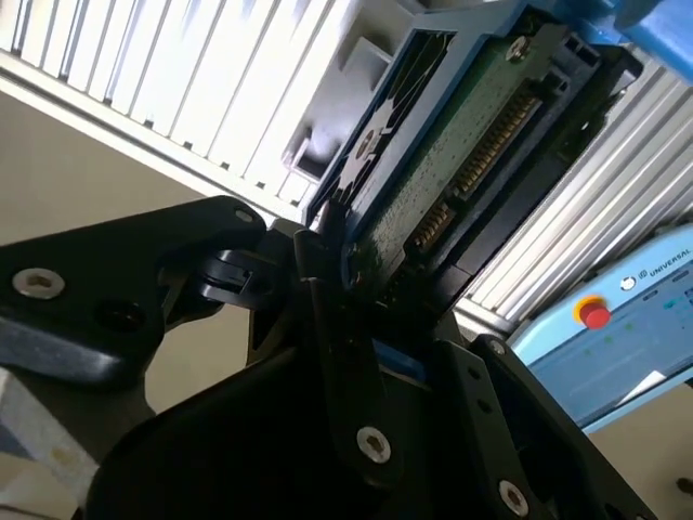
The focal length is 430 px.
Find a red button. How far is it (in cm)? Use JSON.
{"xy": [596, 314], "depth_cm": 45.9}
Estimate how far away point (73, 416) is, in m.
0.060
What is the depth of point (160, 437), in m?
0.060
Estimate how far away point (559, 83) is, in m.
0.088
